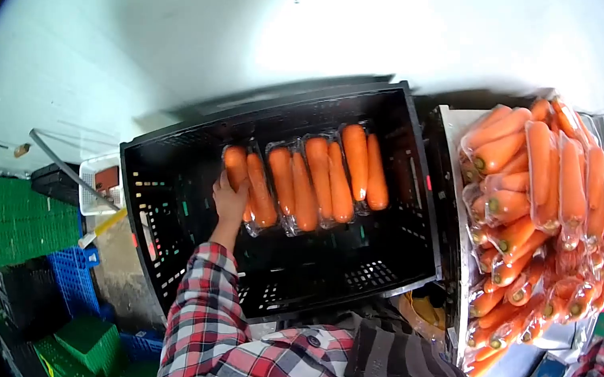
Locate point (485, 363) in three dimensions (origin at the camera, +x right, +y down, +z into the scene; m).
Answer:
(0.434, 0.452, 0.365)

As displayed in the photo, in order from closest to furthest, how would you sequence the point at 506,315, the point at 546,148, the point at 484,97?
the point at 546,148
the point at 506,315
the point at 484,97

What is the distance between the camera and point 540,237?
347 millimetres

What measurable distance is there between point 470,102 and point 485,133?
19.5cm

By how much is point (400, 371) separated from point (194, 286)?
300 millimetres

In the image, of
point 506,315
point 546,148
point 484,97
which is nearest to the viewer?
point 546,148

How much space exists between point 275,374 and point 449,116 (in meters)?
0.511

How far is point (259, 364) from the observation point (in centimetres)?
16.0

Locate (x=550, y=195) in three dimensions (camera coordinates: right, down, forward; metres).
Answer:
(0.443, 0.017, 0.273)

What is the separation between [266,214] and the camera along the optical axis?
0.584m

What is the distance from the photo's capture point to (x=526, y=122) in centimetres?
33.6

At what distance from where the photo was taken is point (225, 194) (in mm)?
508

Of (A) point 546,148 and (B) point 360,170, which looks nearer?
(A) point 546,148

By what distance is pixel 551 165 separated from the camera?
0.285m

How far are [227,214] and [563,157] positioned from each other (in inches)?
27.00

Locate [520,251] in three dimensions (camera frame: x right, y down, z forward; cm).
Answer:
(43.2, 13.6, 33.8)

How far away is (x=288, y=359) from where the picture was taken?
17.2 centimetres

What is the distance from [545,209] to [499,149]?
0.150 meters

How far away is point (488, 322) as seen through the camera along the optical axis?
15.10 inches

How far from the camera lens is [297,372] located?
0.165 m

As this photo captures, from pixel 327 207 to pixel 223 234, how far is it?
0.255 m
